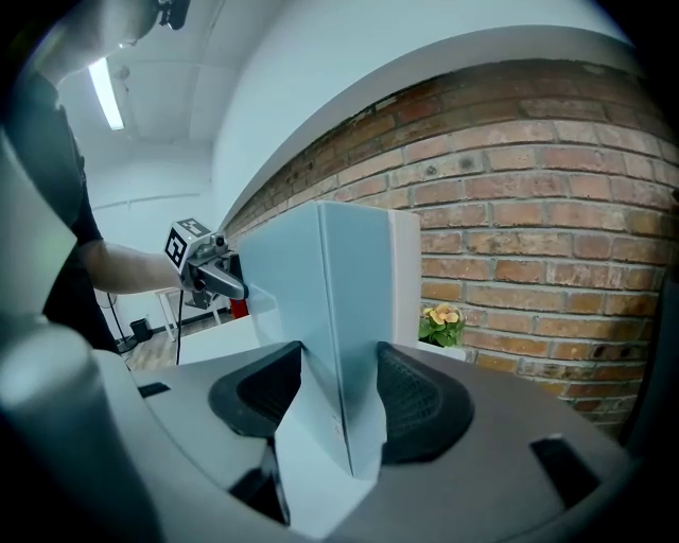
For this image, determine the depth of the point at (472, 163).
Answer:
about 25 centimetres
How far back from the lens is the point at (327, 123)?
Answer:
about 41 centimetres
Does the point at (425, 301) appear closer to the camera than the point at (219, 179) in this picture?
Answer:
yes
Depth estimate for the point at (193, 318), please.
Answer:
about 212 centimetres
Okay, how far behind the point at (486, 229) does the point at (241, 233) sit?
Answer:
about 125 centimetres
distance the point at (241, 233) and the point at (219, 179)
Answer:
about 81 centimetres
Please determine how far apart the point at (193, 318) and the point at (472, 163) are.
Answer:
about 355 centimetres
